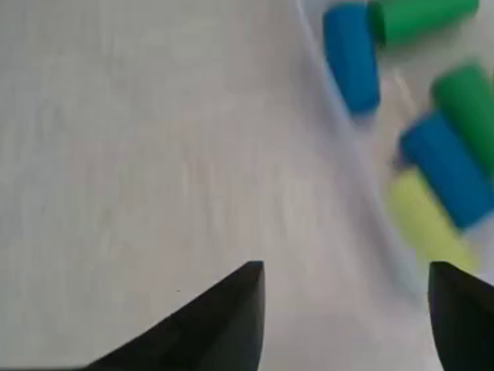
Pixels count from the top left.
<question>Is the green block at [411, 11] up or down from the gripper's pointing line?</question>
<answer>up</answer>
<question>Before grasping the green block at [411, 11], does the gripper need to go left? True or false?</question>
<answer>false</answer>
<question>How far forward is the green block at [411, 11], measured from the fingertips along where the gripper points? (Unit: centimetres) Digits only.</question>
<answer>17.9</answer>
